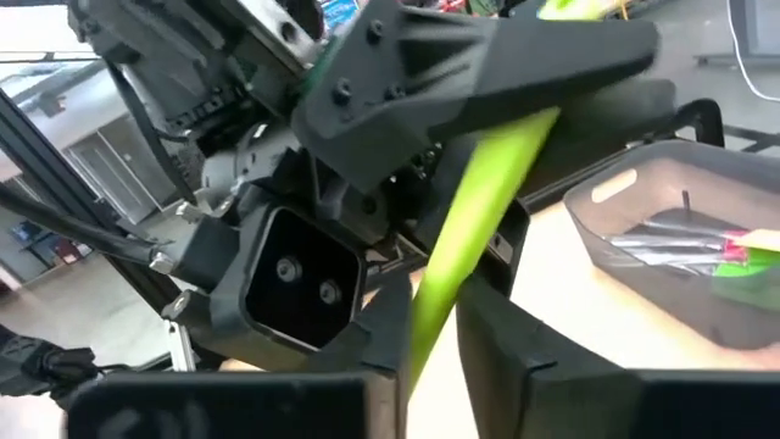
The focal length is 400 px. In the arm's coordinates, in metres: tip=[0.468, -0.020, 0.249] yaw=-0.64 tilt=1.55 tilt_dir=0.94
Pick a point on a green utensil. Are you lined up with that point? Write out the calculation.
Green utensil: at (469, 232)
Spot straight below the gripper: (430, 288)
Gap right in the picture ≈ 0.017 m
Gap up in the picture ≈ -0.004 m
Picture right, in the arm's axes = (cos(yaw), sin(yaw)) = (cos(-0.64), sin(-0.64)) = (0.802, -0.597)
Picture up, in the arm's axes = (-sin(yaw), cos(yaw)) = (0.597, 0.802)
Move = gap right × picture right + gap up × picture up = 0.017 × (0.802, -0.597) + (-0.004) × (0.597, 0.802) = (0.011, -0.013) m
Goal = tip + move = (0.468, -0.020) + (0.011, -0.013) = (0.479, -0.033) m
Distance to move = √(0.011² + (-0.013)²) = 0.017 m
Lined up (within 0.02 m)? 0.017 < 0.02, so yes
